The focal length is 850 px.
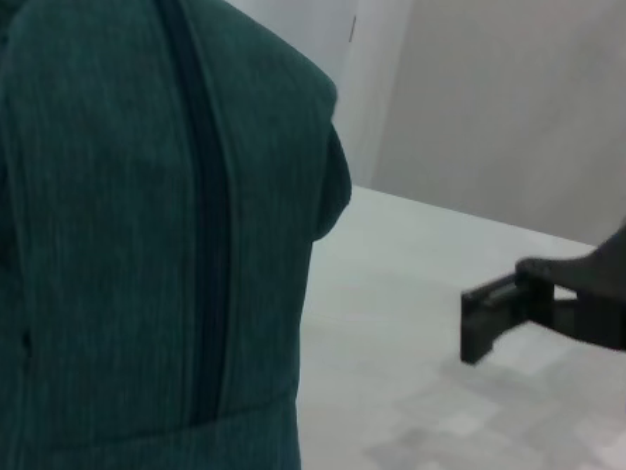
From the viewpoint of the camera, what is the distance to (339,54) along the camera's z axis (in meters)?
1.28

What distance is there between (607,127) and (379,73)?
40.2cm

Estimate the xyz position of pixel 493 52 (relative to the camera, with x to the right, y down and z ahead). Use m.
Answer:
(0.312, -0.317, 1.535)

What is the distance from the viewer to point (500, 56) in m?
1.53

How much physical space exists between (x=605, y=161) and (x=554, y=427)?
1.20 m

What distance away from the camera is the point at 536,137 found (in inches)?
60.87

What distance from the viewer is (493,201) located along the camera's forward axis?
158.3 cm

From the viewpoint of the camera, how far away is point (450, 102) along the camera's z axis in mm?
1562

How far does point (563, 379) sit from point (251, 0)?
63.4 cm

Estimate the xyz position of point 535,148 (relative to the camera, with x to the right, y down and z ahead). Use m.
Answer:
(0.388, -0.152, 1.550)

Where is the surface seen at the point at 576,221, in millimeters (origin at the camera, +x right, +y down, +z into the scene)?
(462, -23, 1561)

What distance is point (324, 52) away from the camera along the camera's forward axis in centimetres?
121.8

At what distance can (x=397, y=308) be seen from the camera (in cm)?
53.5

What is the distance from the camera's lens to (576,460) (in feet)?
1.29

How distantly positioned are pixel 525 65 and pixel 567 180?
0.21 meters

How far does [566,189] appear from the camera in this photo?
155.3 centimetres

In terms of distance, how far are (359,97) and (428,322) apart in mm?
931
